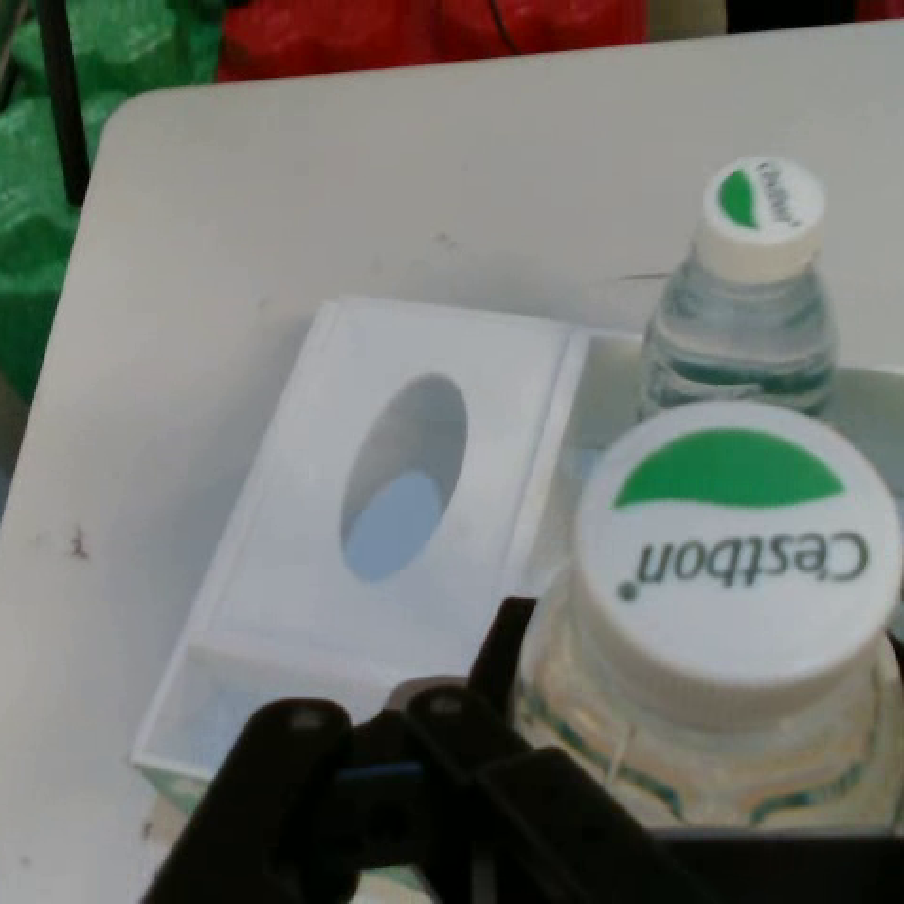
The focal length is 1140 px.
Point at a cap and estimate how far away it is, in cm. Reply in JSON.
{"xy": [766, 203], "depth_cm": 30.9}
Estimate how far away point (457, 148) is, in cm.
61.0
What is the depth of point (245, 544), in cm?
40.5
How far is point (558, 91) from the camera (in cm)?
62.5
